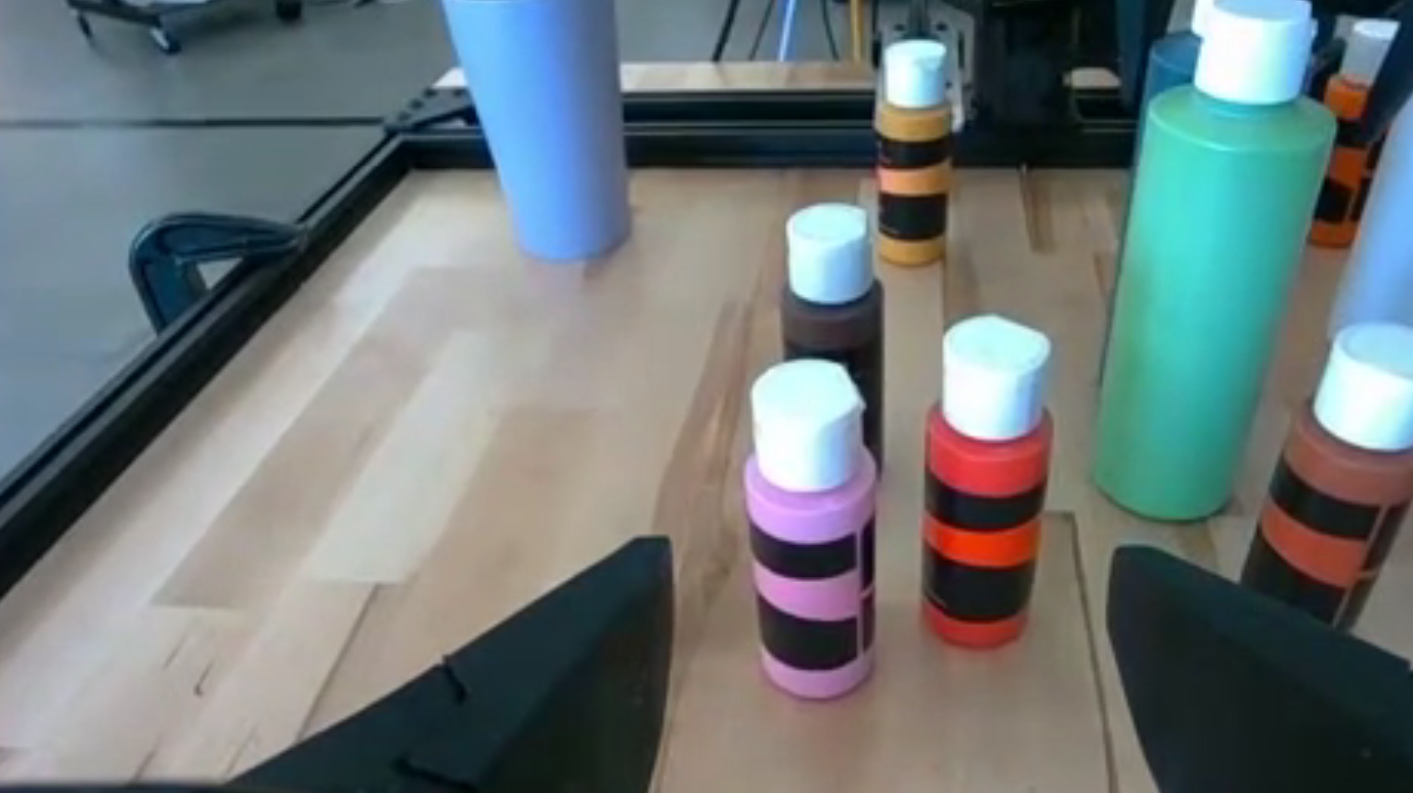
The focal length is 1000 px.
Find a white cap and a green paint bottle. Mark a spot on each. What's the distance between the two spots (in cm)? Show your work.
White cap: pixel (996, 351), depth ~ 24.8 cm
Green paint bottle: pixel (1236, 136), depth ~ 25.8 cm
Gap across the image ~ 8.6 cm
Depth gap = 25.8 - 24.8 = 1.0 cm
Distance = sqrt(gap across the image**2 + depth gap**2) = sqrt(8.6**2 + 1.0**2) = 8.7 cm
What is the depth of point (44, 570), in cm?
34.1
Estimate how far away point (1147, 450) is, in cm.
32.2
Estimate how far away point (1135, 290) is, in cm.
29.9
